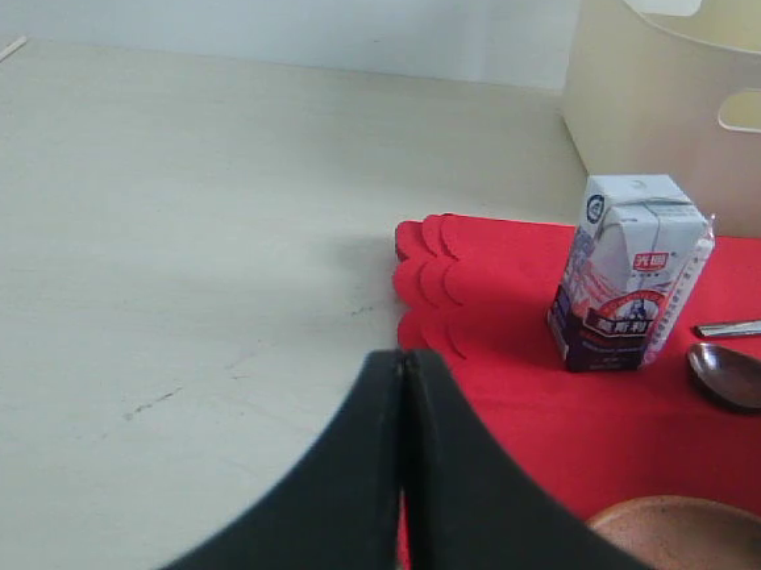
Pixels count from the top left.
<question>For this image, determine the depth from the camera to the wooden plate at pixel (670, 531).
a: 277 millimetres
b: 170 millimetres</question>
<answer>a</answer>
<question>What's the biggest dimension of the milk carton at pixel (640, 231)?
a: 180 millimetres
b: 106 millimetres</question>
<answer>b</answer>
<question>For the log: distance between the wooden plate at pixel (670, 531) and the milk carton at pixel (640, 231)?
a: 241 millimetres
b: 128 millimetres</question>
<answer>b</answer>
